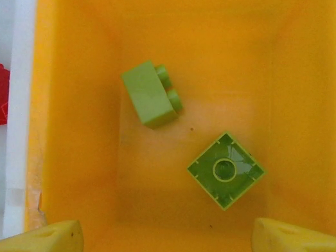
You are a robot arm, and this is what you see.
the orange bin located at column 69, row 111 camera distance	0.11 metres
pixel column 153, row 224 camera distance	0.16 metres
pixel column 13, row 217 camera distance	0.10 metres
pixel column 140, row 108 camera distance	0.14 metres
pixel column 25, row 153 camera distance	0.10 metres
